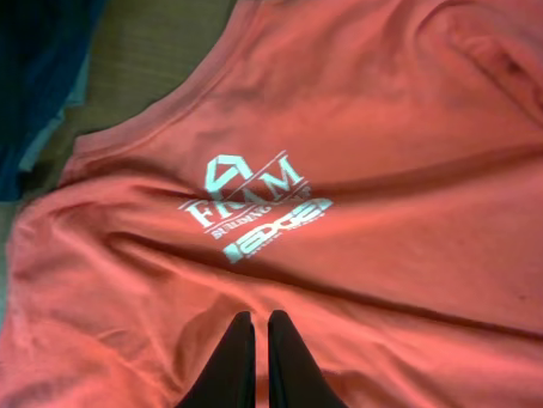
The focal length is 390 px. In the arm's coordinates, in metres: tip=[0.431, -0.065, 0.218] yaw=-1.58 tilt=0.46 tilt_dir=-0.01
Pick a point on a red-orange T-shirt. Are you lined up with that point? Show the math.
Red-orange T-shirt: at (377, 182)
Going straight down, the gripper lands at: (264, 234)
Gap right in the image ≈ 0.095 m
Gap up in the image ≈ 0.045 m
Image right, in the arm's axes = (cos(yaw), sin(yaw)) = (cos(-1.58), sin(-1.58)) = (-0.009, -1.000)
Image up, in the arm's axes = (-sin(yaw), cos(yaw)) = (1.000, -0.009)
Move = gap right × image right + gap up × image up = 0.095 × (-0.009, -1.000) + 0.045 × (1.000, -0.009) = (0.044, -0.095) m
New position = tip + move = (0.431, -0.065) + (0.044, -0.095) = (0.475, -0.160) m
Length of the move = √(0.044² + (-0.095)²) = 0.105 m
Lined up (within 0.02 m)? 0.105 ≥ 0.02, so no
